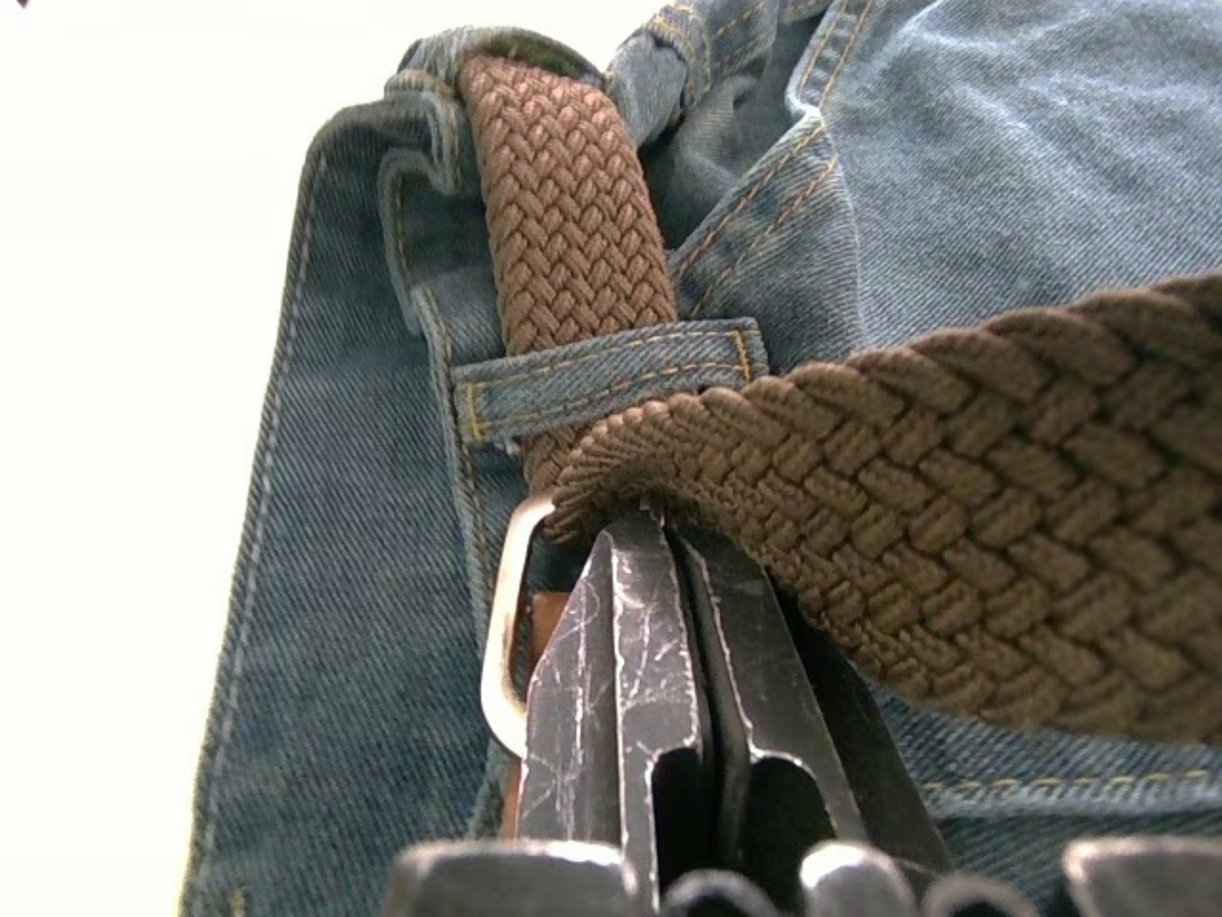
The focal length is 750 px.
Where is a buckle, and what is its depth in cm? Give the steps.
Location: (508, 631)
Opposite edges: (500, 743), (526, 502)
Apparent span = √((526 - 500)² + (743 - 502)²) = 242 px
Actual span ≈ 3.3 cm
Depth = focal length · actual span / apparent span = 750 · 3.3 / 242 = 10.2 cm
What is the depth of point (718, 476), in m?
0.075
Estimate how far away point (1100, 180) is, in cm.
15.2
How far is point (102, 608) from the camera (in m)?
0.124
